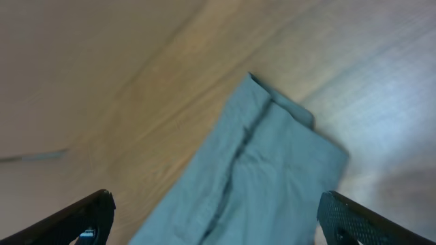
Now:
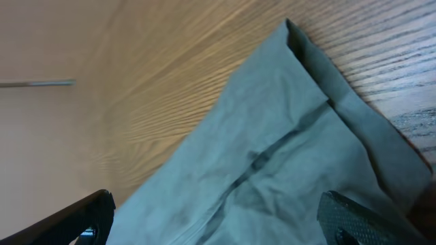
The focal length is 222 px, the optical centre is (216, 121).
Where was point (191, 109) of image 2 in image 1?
[198, 133]
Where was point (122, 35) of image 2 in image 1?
[133, 101]
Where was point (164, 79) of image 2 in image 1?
[174, 120]
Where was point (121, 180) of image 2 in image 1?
[132, 217]
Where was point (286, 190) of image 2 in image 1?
[264, 147]
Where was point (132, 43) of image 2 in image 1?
[143, 104]
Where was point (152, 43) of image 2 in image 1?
[162, 100]
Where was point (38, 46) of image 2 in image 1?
[55, 117]
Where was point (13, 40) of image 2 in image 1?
[40, 113]
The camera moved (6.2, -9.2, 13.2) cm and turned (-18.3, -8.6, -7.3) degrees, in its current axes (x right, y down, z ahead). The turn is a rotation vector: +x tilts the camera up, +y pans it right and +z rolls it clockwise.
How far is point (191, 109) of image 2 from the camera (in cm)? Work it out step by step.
Match in image 1: (198, 133)
Lens distortion: small
Corrected for the turn = (198, 133) rotated by (18.3, 8.6, 7.3) degrees = (235, 60)
Parallax in y = 60 - 109 = -49 px
Pixels from centre = 60 - 121 = -61 px
Depth = (focal length × move down - pixels from centre × move ahead) / parallax = (222 × (-9.2) - (-61) × 13.2) / (-49) = (-2042.4 - (-805.2)) / (-49) = -1237.2 / (-49) = 25.2 cm
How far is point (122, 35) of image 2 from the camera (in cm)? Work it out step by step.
Match in image 1: (133, 101)
Lens distortion: small
Corrected for the turn = (133, 101) rotated by (18.3, 8.6, 7.3) degrees = (172, 18)
Parallax in x = 172 - 122 = 50 px
Pixels from centre = 172 - 216 = -44 px
Depth = (focal length × move right - pixels from centre × move ahead) / parallax = (222 × 6.2 - (-44) × 13.2) / 50 = (1376.4 - (-580.8)) / 50 = 1957.2 / 50 = 39.1 cm
